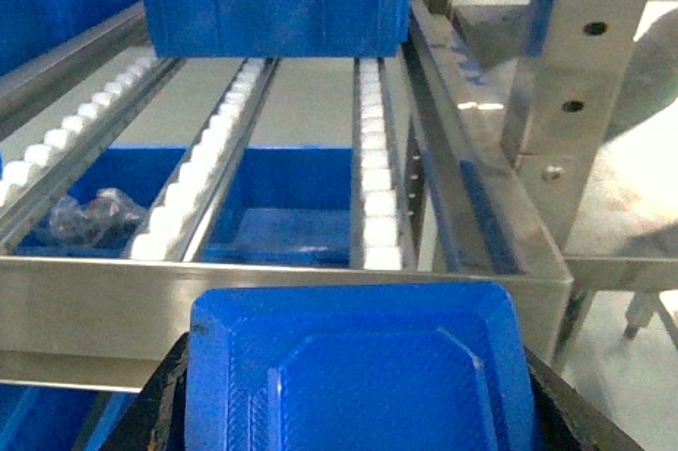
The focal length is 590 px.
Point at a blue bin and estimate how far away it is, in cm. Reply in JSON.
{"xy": [363, 418], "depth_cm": 6.8}
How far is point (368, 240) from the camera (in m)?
0.378
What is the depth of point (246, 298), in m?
0.079
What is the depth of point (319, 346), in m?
0.072
